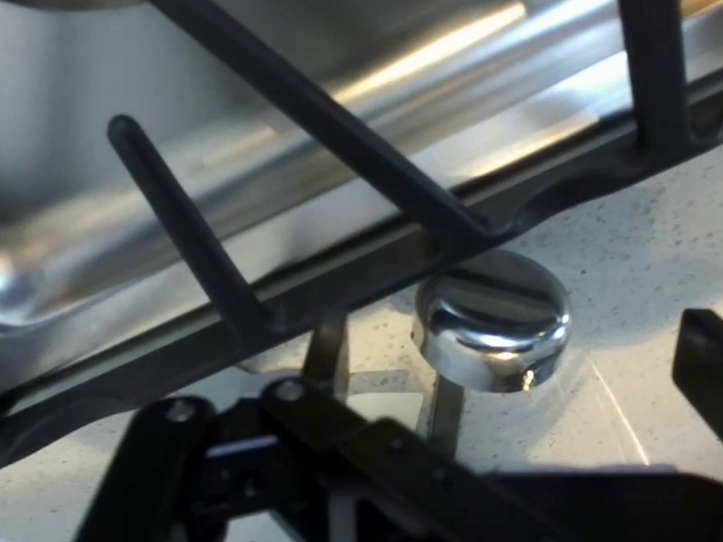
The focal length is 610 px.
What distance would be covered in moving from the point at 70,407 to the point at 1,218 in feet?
0.219

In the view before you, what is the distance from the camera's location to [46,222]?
0.212 m

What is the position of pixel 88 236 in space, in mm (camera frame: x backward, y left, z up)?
(-216, 94, 12)

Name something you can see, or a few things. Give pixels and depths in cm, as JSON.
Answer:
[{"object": "speckled countertop", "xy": [705, 237], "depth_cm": 25.1}, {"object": "silver measuring cup", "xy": [493, 321], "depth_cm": 20.4}]

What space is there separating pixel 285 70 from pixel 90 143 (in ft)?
0.303

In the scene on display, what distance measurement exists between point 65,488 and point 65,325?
10.7 centimetres

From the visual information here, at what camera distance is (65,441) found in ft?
0.880

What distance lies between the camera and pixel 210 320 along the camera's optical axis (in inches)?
7.82

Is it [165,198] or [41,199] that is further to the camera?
[41,199]

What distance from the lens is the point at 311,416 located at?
0.108m

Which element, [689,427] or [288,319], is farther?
[689,427]

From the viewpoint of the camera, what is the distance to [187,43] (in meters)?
0.180

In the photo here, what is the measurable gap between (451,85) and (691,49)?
0.077m

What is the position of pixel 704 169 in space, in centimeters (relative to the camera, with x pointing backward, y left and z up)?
(-22.8, -13.2, 3.9)

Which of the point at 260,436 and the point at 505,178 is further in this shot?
the point at 505,178

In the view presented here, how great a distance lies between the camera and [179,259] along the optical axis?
220mm

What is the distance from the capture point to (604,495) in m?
0.089

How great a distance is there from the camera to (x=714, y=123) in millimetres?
166
